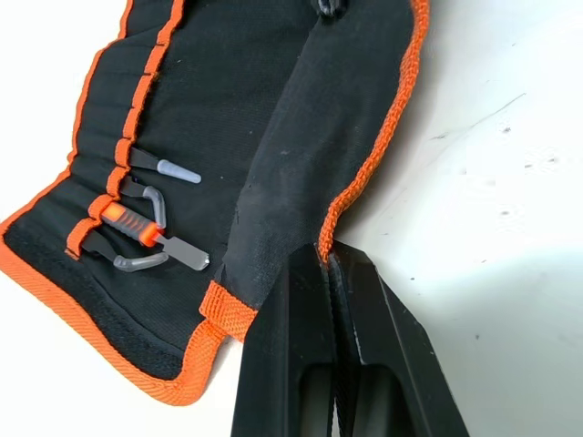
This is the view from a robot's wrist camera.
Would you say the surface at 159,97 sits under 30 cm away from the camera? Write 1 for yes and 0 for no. 1
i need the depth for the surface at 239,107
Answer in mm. Roughly 139 mm.
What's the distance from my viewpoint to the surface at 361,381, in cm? Close to 5.8 cm.
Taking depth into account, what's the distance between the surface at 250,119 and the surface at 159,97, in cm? About 5.8 cm apart.
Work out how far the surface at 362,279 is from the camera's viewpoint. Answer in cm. I'd estimate 7.5 cm.
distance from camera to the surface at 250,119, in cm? Its depth is about 13.4 cm.
